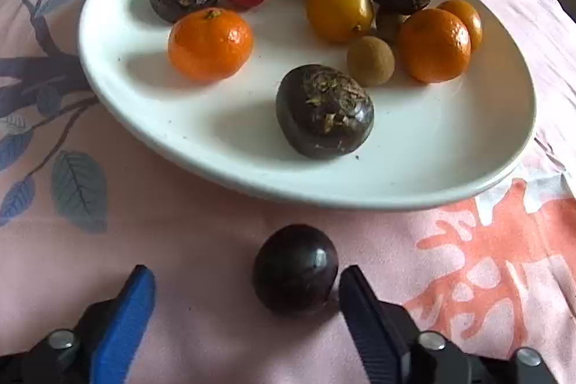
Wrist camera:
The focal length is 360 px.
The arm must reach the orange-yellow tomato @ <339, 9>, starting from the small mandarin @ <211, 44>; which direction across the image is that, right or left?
right
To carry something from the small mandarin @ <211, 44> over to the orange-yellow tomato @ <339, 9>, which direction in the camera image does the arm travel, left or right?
right
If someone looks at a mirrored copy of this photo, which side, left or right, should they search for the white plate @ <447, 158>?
left
